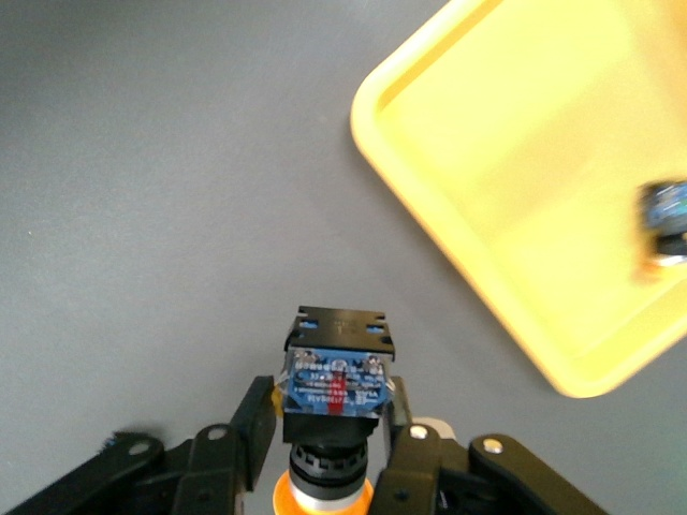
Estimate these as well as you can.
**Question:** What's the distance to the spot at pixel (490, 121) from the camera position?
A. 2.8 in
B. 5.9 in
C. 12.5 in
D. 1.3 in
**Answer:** C

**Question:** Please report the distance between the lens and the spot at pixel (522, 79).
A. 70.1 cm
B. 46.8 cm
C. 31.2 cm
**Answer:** C

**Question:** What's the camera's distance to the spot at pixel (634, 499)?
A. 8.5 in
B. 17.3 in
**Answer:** B

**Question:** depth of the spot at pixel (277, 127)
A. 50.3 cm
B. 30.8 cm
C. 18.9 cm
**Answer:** B

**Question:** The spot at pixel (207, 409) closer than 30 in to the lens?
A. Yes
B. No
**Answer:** A

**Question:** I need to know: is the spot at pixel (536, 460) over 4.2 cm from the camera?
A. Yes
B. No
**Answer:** A

